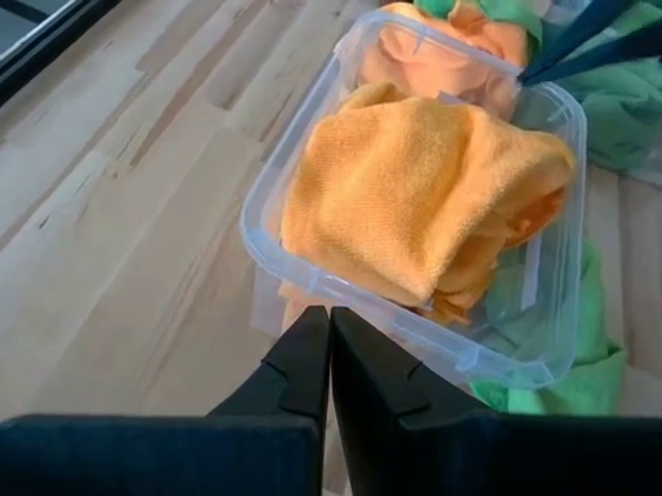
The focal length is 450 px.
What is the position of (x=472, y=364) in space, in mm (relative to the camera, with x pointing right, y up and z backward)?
(69, -58, -227)

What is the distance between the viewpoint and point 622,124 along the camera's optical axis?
522 mm

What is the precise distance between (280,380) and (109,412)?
28.5 centimetres

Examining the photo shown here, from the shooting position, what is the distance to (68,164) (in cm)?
37.8

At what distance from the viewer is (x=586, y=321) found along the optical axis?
0.378 meters

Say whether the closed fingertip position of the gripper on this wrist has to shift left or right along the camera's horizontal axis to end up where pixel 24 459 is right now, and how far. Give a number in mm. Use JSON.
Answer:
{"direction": "left", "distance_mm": 24}

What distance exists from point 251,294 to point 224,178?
0.396 feet

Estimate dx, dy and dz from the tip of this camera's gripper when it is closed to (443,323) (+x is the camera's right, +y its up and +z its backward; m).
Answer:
(0.075, -0.031, -0.198)

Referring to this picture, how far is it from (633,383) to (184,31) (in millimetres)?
585

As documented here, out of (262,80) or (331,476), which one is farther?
(262,80)

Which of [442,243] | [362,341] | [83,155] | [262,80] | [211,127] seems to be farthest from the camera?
[262,80]

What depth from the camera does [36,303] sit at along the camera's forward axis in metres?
0.314

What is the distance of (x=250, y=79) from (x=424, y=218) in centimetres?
33.5

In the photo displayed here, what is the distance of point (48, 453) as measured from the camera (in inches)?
1.29

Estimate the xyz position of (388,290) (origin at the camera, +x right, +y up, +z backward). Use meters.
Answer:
(0.030, -0.022, -0.240)

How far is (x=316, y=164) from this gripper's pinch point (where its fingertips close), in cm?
16.5

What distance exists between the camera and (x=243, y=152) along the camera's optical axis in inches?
17.28

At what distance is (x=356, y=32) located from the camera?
334mm

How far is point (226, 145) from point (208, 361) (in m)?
0.217

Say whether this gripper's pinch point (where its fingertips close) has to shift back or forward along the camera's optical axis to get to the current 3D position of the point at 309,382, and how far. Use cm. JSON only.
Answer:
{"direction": "back", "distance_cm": 4.2}

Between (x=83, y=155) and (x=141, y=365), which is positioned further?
(x=83, y=155)

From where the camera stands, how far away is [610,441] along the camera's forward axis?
0.123ft

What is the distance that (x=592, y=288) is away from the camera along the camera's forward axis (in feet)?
1.277

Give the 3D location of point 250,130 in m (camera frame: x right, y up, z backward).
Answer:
(-0.083, 0.121, -0.455)

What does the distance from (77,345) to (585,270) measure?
41.0cm

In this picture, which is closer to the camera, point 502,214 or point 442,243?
point 442,243

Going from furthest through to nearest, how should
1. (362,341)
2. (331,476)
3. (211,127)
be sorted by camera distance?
(211,127), (331,476), (362,341)
